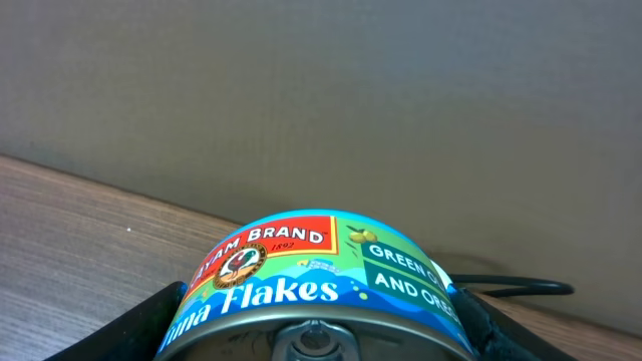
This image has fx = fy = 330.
Of the spot at pixel (68, 35) and the spot at pixel (24, 100), the one with the larger depth is the spot at pixel (24, 100).
The depth of the spot at pixel (572, 47) is 14 centimeters.
The estimated depth of the spot at pixel (33, 291) from the camera is 21 centimeters.
Of the spot at pixel (358, 283) and the spot at pixel (59, 332), the one in front from the camera's view is the spot at pixel (358, 283).
The spot at pixel (412, 105) has a depth from the camera of 18 centimeters.
